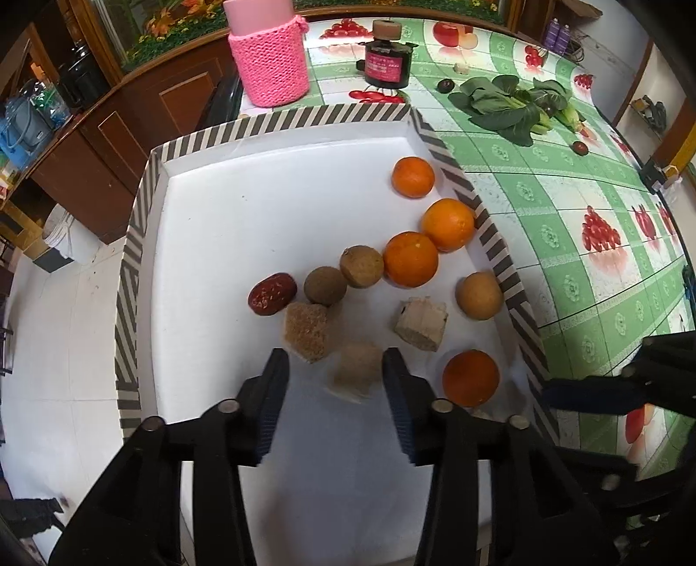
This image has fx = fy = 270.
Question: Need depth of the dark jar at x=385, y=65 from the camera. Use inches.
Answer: 8.9 inches

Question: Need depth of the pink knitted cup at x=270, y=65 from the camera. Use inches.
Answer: 7.7 inches

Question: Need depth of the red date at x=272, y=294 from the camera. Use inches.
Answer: 5.5 inches

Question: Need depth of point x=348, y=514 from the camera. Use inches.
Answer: 4.2 inches

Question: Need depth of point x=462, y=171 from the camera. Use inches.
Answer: 6.0 inches

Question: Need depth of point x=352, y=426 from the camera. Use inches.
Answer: 5.0 inches

